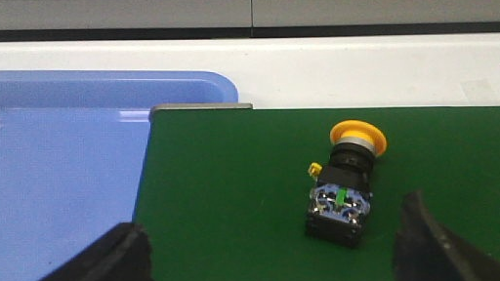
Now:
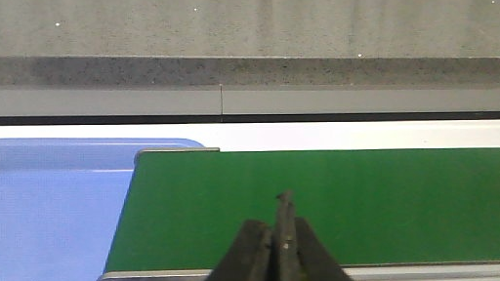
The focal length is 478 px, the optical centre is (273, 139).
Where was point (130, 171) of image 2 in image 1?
[147, 110]
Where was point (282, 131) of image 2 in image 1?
[326, 50]
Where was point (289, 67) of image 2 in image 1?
out of view
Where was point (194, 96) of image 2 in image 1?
[219, 6]
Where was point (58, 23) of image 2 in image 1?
out of view
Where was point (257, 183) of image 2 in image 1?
[298, 157]
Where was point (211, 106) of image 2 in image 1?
[239, 18]
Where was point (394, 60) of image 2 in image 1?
out of view
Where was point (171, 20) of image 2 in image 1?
out of view
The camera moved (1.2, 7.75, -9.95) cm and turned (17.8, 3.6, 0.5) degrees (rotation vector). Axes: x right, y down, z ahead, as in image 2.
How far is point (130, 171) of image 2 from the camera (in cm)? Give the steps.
In image 1: (147, 110)
Lens distortion: small
With the camera's turn undone = (147, 110) rotated by (-17.8, -3.6, -0.5) degrees = (110, 263)
Disparity in y = 263 - 171 = 92 px
Pixels from centre = 263 - 139 = 124 px
Depth = (focal length · move down - pixels from centre · move ahead) / disparity = (478 · 7.75 - 124 · (-9.95)) / 92 = (3704.5 - (-1233.8)) / 92 = 4938.3 / 92 = 53.7 cm
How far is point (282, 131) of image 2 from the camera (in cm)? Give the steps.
In image 1: (326, 50)
Lens distortion: small
With the camera's turn undone = (326, 50) rotated by (-17.8, -3.6, -0.5) degrees = (295, 200)
Disparity in y = 200 - 131 = 69 px
Pixels from centre = 200 - 139 = 61 px
Depth = (focal length · move down - pixels from centre · move ahead) / disparity = (478 · 7.75 - 61 · (-9.95)) / 69 = (3704.5 - (-606.95)) / 69 = 4311.45 / 69 = 62.5 cm
